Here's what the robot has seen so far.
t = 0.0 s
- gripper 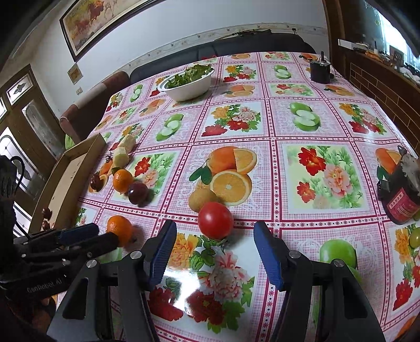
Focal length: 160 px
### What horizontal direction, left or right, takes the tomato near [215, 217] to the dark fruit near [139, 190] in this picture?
left

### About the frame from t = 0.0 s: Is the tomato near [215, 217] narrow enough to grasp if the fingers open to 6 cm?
yes

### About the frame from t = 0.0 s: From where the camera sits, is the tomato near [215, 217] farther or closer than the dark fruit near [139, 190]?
closer

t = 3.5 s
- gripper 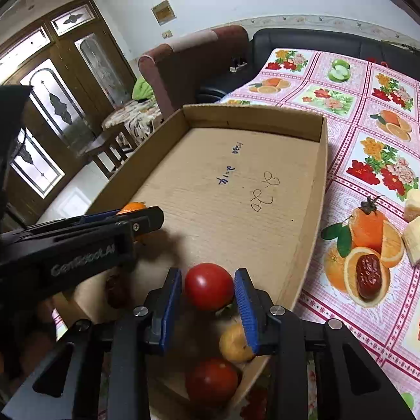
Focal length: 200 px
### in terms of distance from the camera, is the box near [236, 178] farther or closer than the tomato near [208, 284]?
farther

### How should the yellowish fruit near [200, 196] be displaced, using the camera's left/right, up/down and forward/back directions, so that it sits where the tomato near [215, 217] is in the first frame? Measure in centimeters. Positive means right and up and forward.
(1.4, -1.4, -2.9)

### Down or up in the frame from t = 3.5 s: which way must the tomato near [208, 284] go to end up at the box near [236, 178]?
up

